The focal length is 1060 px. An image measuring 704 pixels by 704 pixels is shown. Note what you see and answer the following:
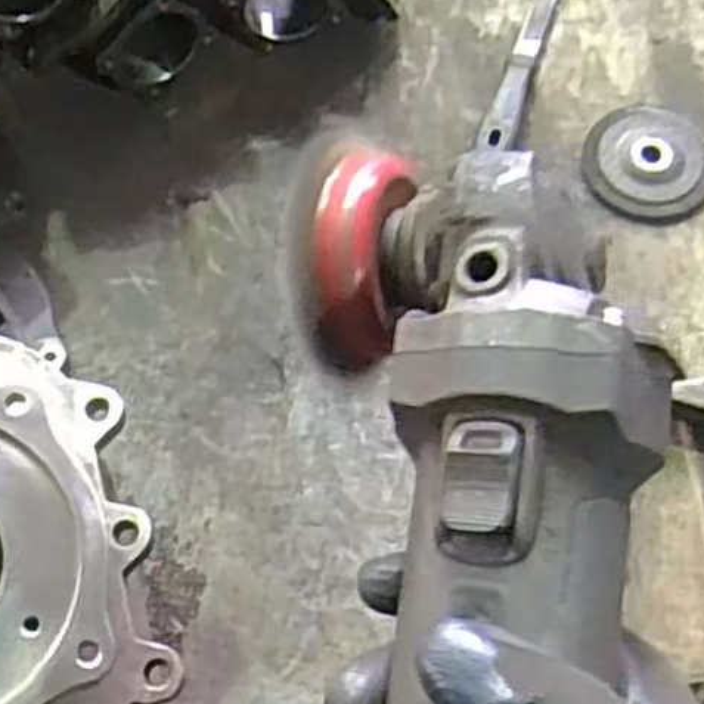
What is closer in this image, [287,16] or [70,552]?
[70,552]

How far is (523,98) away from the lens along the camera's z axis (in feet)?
2.684

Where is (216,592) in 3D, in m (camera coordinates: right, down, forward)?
(-0.088, 0.155, 0.674)

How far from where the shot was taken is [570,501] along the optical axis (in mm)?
266

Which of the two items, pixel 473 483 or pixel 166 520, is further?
pixel 166 520

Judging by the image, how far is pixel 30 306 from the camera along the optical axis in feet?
2.427

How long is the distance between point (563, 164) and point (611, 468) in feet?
1.937

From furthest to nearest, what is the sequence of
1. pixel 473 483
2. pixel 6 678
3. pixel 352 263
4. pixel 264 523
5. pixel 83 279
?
pixel 83 279
pixel 264 523
pixel 6 678
pixel 352 263
pixel 473 483

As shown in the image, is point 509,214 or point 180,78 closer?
point 509,214

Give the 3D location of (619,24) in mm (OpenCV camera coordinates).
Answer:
(215, -264, 885)

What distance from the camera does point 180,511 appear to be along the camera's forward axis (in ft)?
2.280

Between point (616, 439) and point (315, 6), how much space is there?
0.640 m

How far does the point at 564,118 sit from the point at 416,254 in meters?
0.573

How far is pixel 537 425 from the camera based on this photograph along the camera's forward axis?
0.264 metres

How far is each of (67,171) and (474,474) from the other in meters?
0.632

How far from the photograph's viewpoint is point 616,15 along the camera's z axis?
0.889 metres

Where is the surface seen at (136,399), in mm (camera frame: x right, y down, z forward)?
(-150, 33, 730)

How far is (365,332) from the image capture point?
1.040 feet

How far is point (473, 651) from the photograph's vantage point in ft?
0.783

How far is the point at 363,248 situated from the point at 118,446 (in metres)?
0.446

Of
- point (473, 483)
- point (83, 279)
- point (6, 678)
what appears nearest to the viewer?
point (473, 483)

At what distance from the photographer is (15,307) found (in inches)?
28.98

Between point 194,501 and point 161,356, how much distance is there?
0.110 meters
